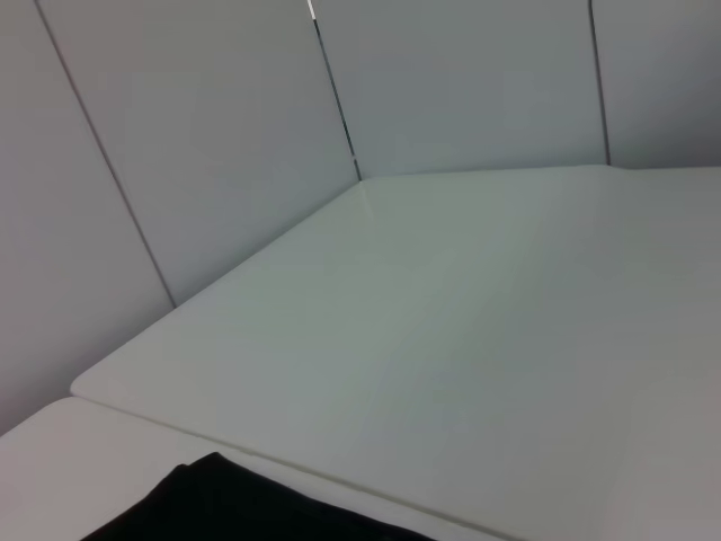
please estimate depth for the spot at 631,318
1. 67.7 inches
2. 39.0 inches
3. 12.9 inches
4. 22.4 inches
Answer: 4
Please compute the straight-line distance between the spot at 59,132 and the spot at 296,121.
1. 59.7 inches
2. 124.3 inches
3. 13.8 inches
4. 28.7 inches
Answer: 3
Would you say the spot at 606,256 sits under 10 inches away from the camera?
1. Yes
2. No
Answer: 2
